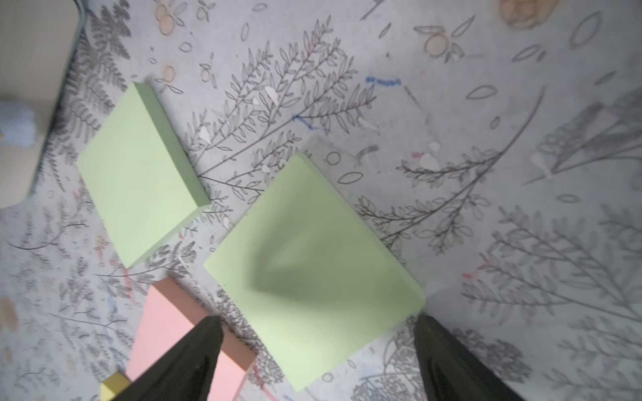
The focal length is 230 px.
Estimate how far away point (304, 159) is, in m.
0.103
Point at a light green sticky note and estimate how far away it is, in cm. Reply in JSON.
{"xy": [319, 288], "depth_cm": 10.5}
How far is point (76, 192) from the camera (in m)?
0.172
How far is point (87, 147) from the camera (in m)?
0.146
